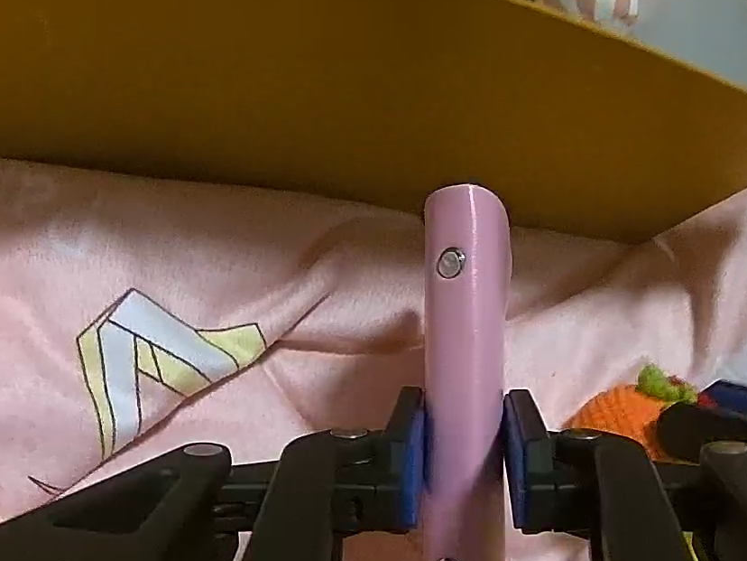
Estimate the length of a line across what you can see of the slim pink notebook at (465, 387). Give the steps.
Physical size: about 1.7 cm
Edge pixels: (423, 387), (505, 387)
Size in pixels = 505 - 423 = 82 px
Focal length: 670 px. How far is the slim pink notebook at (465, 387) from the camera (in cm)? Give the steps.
Depth = focal length * physical size / size in pixels = 670 * 1.7 / 82 = 13.9 cm
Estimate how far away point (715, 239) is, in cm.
29.3
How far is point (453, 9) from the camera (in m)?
0.15
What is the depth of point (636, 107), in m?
0.20
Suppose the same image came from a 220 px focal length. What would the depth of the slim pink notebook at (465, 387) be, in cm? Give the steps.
Depth = focal length * physical size / size in pixels = 220 * 1.7 / 82 = 4.6 cm
